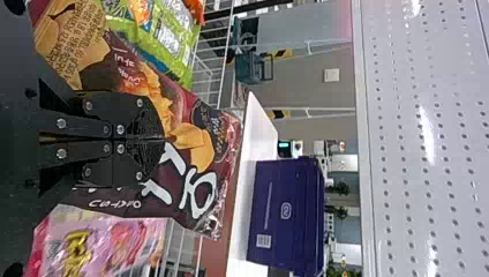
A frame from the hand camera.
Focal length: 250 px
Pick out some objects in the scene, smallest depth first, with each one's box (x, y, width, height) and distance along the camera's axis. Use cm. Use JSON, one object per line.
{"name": "pink snack bag", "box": [25, 215, 142, 62], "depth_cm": 28.1}
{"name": "white perforated metal panel", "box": [353, 0, 136, 277], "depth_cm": 38.0}
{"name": "green snack bag", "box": [97, 0, 103, 88], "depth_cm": 41.8}
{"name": "dark blue box", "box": [247, 157, 77, 120], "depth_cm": 118.5}
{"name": "teal chair", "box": [231, 17, 42, 67], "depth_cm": 189.5}
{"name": "green potted plant", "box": [325, 205, 23, 15], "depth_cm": 1244.9}

